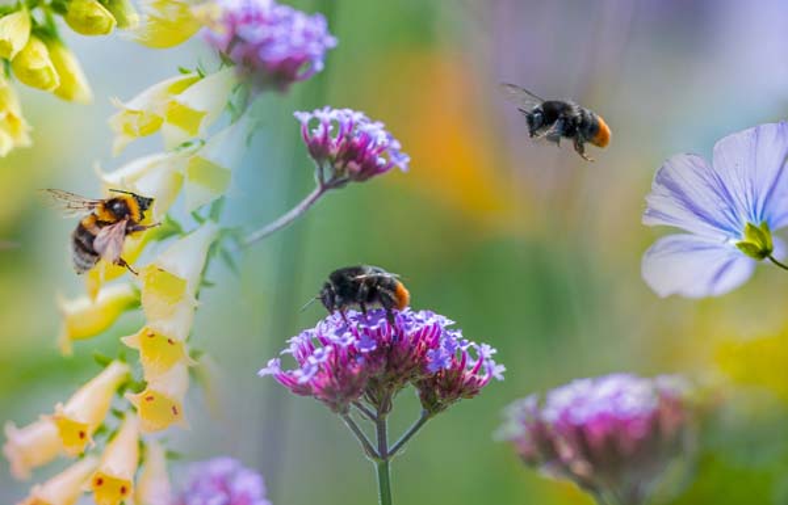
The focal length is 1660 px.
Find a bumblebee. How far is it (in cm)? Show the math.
Position in the image: (558, 120)
Edges: (501, 88), (608, 142)
Apparent size = √((608 − 501)² + (142 − 88)²) = 120 px
Physical size ≈ 2.2 cm
Depth = focal length × physical size / apparent size = 1660 × 2.2 / 120 = 30.4 cm
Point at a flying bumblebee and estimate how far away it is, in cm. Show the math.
Position in the image: (101, 226)
Edges: (71, 236), (153, 202)
Apparent size = √((153 − 71)² + (236 − 202)²) = 89 px
Physical size ≈ 1.5 cm
Depth = focal length × physical size / apparent size = 1660 × 1.5 / 89 = 28.0 cm
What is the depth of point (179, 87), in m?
0.292
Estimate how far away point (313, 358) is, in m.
0.257
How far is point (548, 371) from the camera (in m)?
0.365
